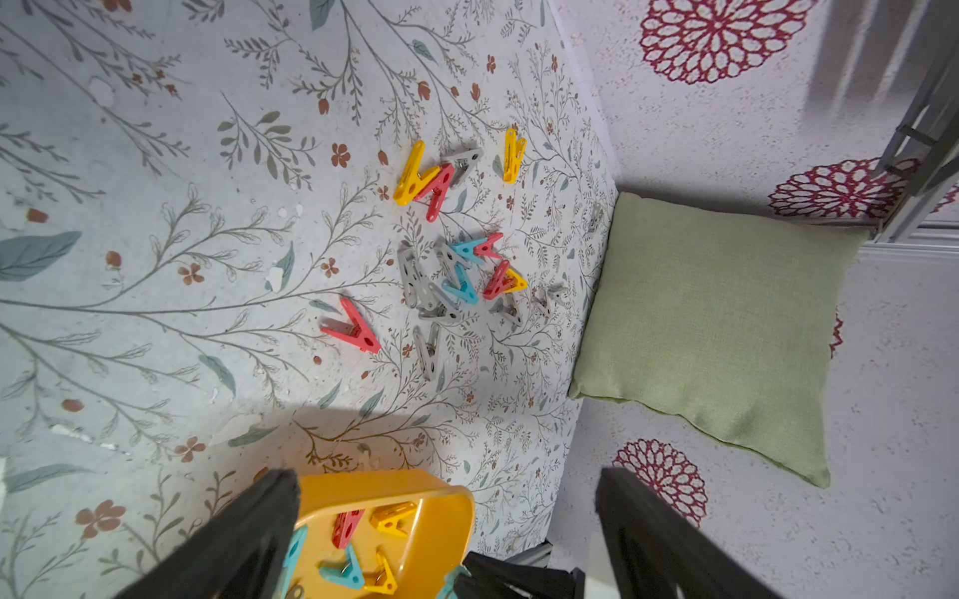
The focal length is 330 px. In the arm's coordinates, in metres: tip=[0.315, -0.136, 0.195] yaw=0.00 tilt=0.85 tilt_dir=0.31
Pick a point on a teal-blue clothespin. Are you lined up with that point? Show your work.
Teal-blue clothespin: pixel (347, 577)
Spot straight below the gripper: (240, 330)
Offset right in the picture ≈ 0.047 m
Offset up in the picture ≈ -0.224 m
Picture right, in the arm's axes = (cos(yaw), sin(yaw)) = (cos(0.00), sin(0.00)) = (1.000, 0.000)
Picture up, in the arm's axes = (-sin(yaw), cos(yaw)) = (0.000, 1.000)
Move = offset right * picture right + offset up * picture up = 0.047 * (1.000, 0.000) + (-0.224) * (0.000, 1.000) = (0.047, -0.224) m
Goal = tip + move = (0.315, -0.136) + (0.047, -0.224) = (0.362, -0.360) m
Length of the move = sqrt(0.047^2 + (-0.224)^2) = 0.229 m
Lined up (within 0.02 m)? 0.229 >= 0.02, so no
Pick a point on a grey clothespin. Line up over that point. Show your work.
Grey clothespin: pixel (424, 346)
Spot straight below the gripper: (240, 330)
Offset right in the picture ≈ 0.153 m
Offset up in the picture ≈ -0.053 m
Picture right, in the arm's axes = (cos(yaw), sin(yaw)) = (cos(0.00), sin(0.00)) = (1.000, 0.000)
Picture up, in the arm's axes = (-sin(yaw), cos(yaw)) = (0.000, 1.000)
Move = offset right * picture right + offset up * picture up = 0.153 * (1.000, 0.000) + (-0.053) * (0.000, 1.000) = (0.153, -0.053) m
Goal = tip + move = (0.315, -0.136) + (0.153, -0.053) = (0.468, -0.189) m
Length of the move = sqrt(0.153^2 + (-0.053)^2) = 0.162 m
Lined up already (within 0.02 m)? 0.162 >= 0.02, so no
